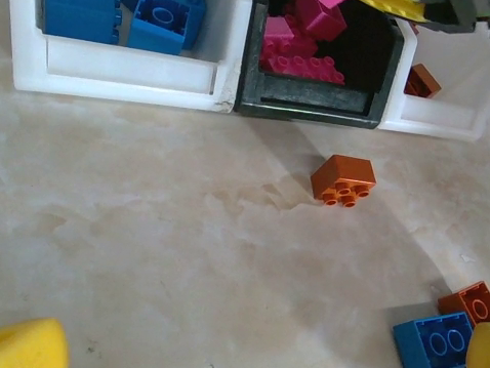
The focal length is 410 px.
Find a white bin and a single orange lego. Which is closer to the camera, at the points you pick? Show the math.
White bin: pixel (455, 120), depth ≈ 34.5 cm
Single orange lego: pixel (344, 179), depth ≈ 26.5 cm
Depths: 26.5 < 34.5
Closer to the camera: single orange lego
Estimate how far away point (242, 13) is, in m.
0.23
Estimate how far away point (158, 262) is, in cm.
21.9
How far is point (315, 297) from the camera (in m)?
0.25
